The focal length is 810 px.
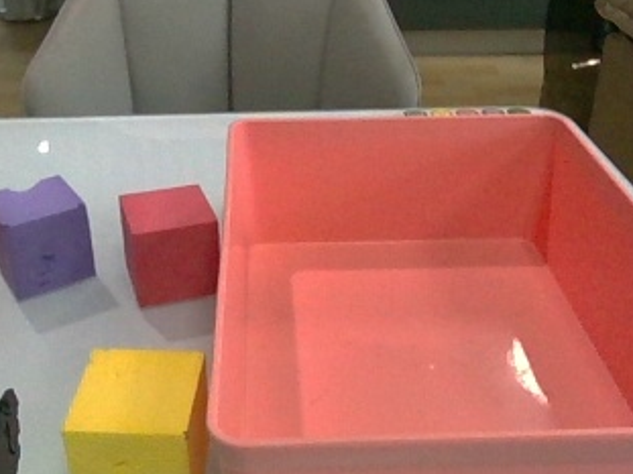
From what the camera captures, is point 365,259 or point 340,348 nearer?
point 340,348

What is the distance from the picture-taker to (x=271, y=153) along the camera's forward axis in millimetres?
603

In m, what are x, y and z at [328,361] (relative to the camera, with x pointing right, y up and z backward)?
(0.007, -0.079, -0.522)

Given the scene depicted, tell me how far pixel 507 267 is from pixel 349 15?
51.4 cm

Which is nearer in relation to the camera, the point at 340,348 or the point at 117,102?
the point at 340,348

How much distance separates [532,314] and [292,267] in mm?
174

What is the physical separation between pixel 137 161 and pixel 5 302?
237mm

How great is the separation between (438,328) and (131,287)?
22.2 cm

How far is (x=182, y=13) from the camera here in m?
1.05

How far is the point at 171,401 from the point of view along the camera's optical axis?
0.39m

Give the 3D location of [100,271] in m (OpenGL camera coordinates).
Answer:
(-0.164, -0.026, -0.607)

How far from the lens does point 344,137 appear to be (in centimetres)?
60.0

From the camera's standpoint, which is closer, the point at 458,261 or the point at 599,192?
the point at 599,192

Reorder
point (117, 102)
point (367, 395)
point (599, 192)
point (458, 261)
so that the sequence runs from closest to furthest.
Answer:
point (367, 395) < point (599, 192) < point (458, 261) < point (117, 102)

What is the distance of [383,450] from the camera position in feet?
1.05

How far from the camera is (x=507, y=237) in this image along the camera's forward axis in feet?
2.13

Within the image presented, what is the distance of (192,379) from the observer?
40.4 centimetres

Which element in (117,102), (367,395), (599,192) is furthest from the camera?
(117,102)

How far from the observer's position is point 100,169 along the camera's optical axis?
75.5cm

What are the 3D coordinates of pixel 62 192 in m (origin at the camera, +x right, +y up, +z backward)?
(-0.184, 0.032, -0.574)

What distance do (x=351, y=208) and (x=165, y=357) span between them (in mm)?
252

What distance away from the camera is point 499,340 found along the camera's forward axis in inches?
21.35

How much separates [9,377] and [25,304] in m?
0.08
